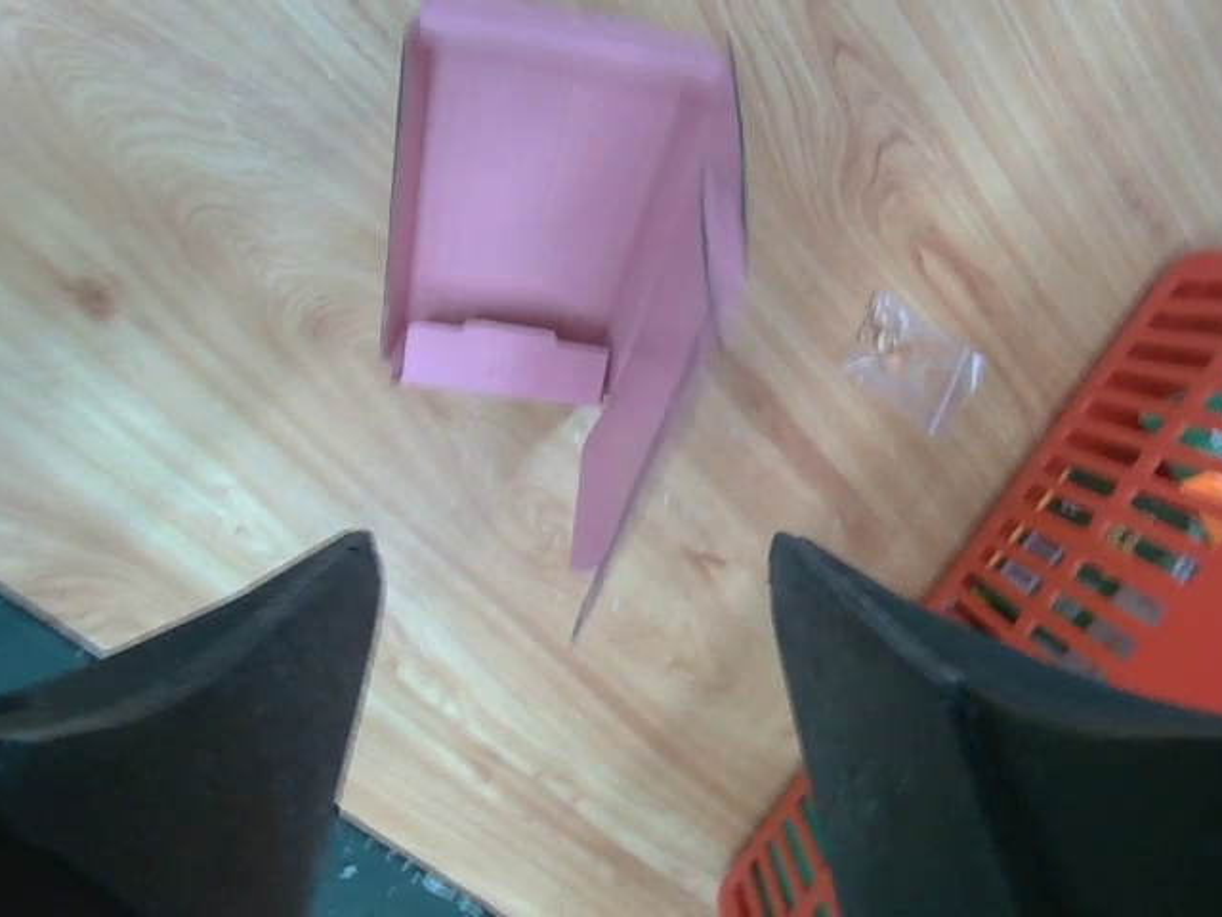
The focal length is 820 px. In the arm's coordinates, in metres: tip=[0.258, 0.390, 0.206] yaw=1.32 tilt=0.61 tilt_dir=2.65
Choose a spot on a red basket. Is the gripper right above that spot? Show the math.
Red basket: at (1203, 486)
Where the gripper would land: (499, 383)
Gap right in the picture ~ 0.248 m
Gap up in the picture ~ -0.039 m
Picture right, in the arm's axes = (cos(yaw), sin(yaw)) = (cos(1.32), sin(1.32)) = (0.248, 0.969)
Picture up, in the arm's axes = (-sin(yaw), cos(yaw)) = (-0.969, 0.248)
Move = gap right * picture right + gap up * picture up = 0.248 * (0.248, 0.969) + (-0.039) * (-0.969, 0.248) = (0.099, 0.231) m
Target = tip + move = (0.258, 0.390) + (0.099, 0.231) = (0.357, 0.621) m
Distance to move = sqrt(0.099**2 + 0.231**2) = 0.251 m
Lined up (within 0.02 m)? 0.251 >= 0.02, so no
